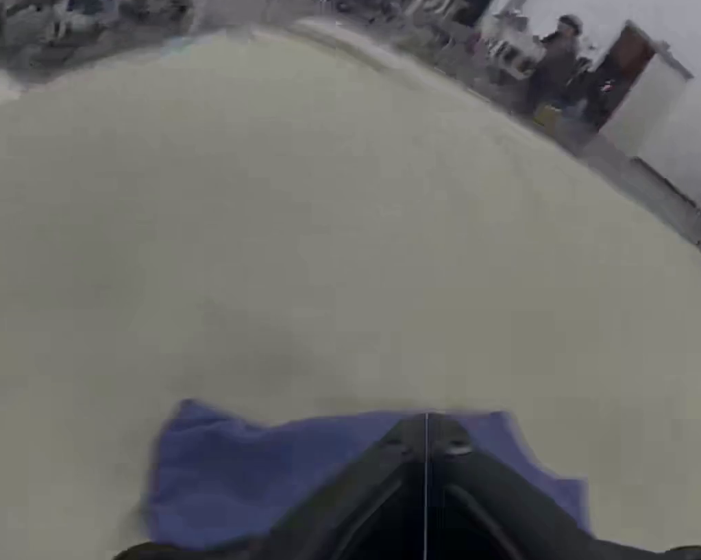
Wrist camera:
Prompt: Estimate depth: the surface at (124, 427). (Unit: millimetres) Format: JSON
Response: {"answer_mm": 219}

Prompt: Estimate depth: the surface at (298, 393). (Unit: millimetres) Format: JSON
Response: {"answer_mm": 283}

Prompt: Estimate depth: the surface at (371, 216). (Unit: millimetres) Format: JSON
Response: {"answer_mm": 460}

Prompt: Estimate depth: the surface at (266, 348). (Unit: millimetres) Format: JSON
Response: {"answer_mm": 299}

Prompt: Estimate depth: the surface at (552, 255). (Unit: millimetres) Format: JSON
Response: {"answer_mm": 567}

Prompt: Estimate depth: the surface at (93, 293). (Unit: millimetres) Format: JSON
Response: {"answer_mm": 268}

